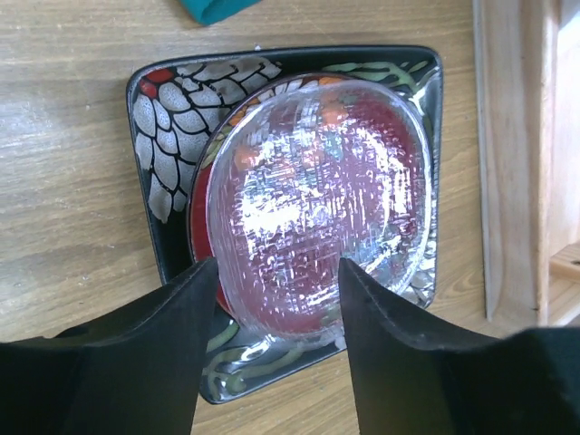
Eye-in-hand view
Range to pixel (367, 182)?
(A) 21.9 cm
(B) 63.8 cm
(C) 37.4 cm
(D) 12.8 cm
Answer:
A
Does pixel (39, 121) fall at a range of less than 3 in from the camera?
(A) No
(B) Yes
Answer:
A
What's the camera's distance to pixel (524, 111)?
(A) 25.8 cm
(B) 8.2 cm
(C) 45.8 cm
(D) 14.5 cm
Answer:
A
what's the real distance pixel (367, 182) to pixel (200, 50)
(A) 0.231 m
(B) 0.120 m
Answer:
B
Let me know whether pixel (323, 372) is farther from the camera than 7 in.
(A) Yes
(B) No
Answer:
A
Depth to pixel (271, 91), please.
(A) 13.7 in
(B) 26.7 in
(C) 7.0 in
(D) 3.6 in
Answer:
C
